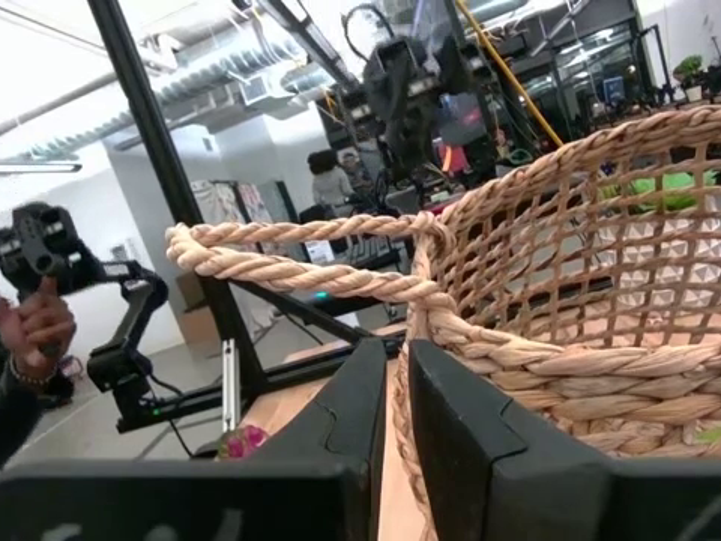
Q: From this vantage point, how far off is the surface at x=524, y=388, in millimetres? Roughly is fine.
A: 157mm
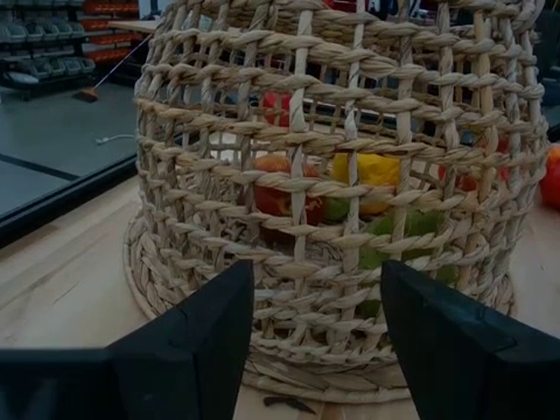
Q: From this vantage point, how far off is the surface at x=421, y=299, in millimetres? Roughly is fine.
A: 80mm
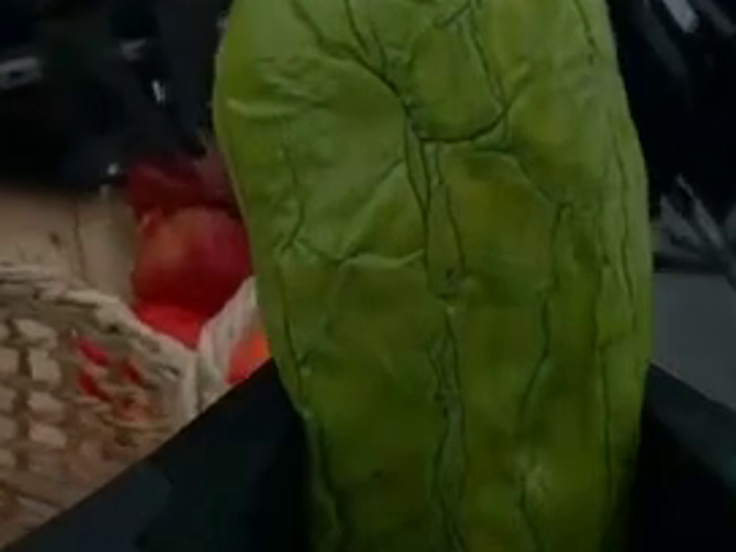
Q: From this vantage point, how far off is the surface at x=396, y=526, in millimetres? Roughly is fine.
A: 86mm
